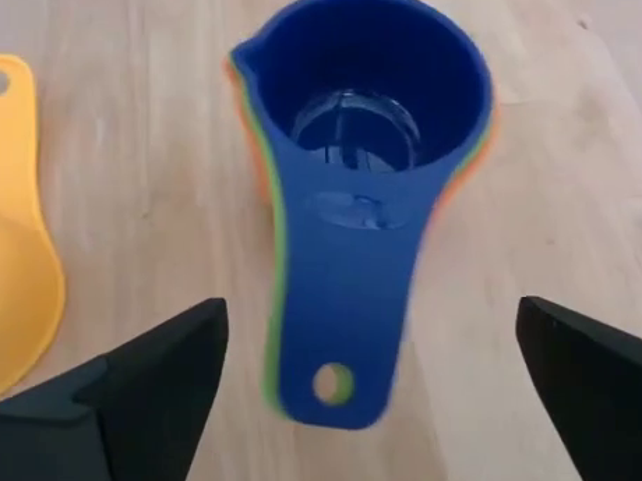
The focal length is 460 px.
- Homework: in the wrist camera image, how far above or below the gripper axis is the small navy plastic measuring cup @ <360, 75>? A rough figure will do.
- Up: 5 cm.
- How far forward of the tool tip is the small navy plastic measuring cup @ <360, 75>, along the tool axis? A rough figure will do.
- 8 cm.
